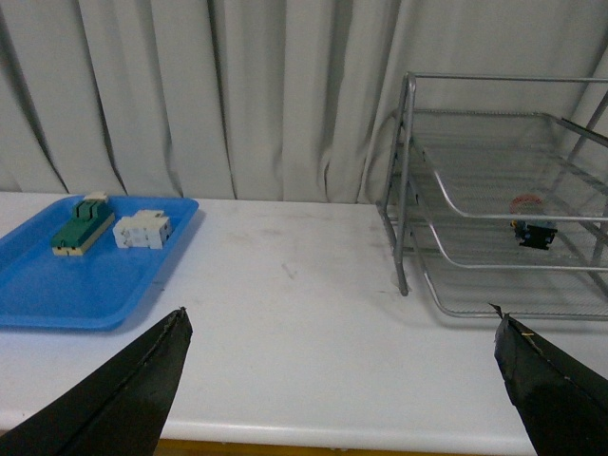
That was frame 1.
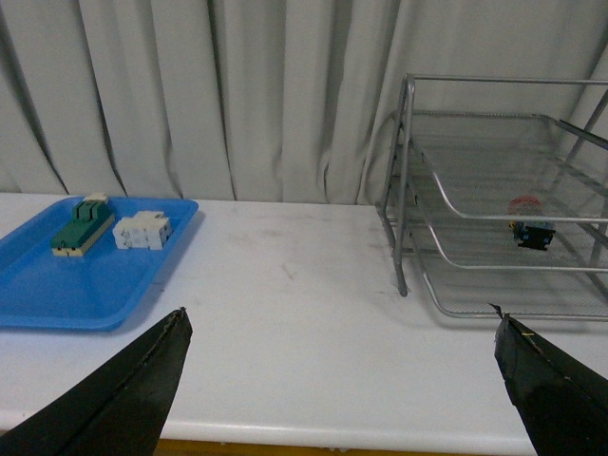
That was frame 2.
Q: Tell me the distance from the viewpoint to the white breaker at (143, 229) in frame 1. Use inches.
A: 23.4
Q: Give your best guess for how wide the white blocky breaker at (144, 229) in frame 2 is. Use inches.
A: 3.5
